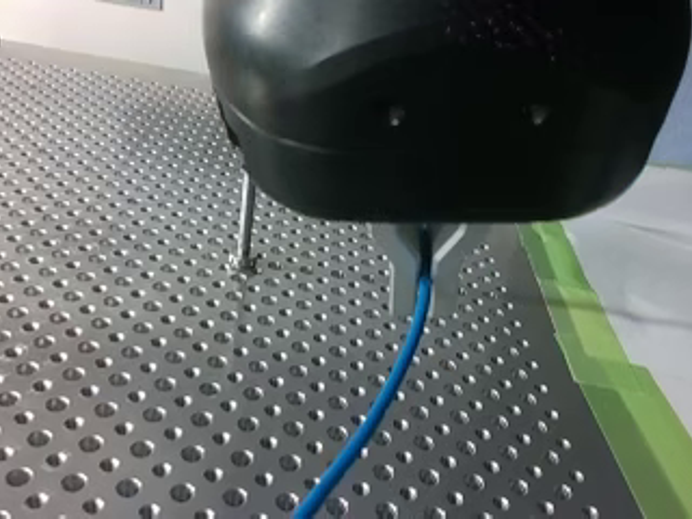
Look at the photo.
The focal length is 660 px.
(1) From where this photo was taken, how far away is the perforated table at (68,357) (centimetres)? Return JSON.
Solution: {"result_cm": 31.0}
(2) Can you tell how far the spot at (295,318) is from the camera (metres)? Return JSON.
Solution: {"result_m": 0.366}
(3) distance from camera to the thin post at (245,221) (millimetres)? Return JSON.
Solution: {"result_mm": 393}
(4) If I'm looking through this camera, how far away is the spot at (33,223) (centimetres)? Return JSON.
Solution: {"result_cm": 40.9}
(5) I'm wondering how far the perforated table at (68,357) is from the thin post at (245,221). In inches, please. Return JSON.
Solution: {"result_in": 5.0}
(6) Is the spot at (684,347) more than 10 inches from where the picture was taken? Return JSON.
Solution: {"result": true}
